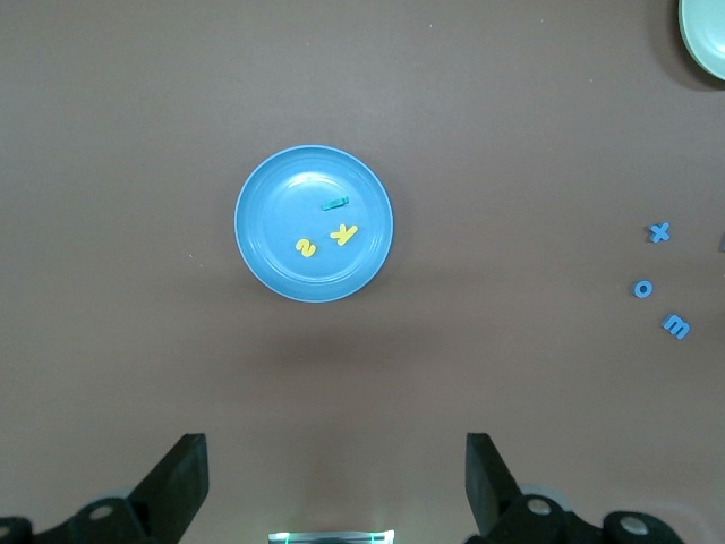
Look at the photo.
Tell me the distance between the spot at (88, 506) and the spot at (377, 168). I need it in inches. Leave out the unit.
19.8
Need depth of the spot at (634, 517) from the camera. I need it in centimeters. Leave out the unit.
9.7
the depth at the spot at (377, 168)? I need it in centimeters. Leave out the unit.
56.1
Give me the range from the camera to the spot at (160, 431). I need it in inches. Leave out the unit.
24.6
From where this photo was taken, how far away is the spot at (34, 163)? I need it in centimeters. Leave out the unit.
53.8
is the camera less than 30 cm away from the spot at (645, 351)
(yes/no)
No.
